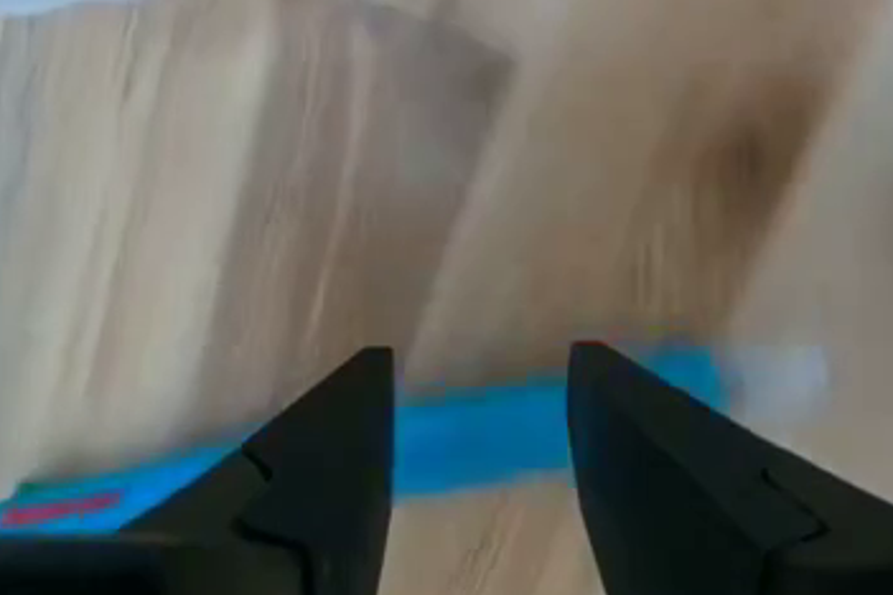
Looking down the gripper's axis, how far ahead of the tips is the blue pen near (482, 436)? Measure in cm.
Something like 2.1 cm.
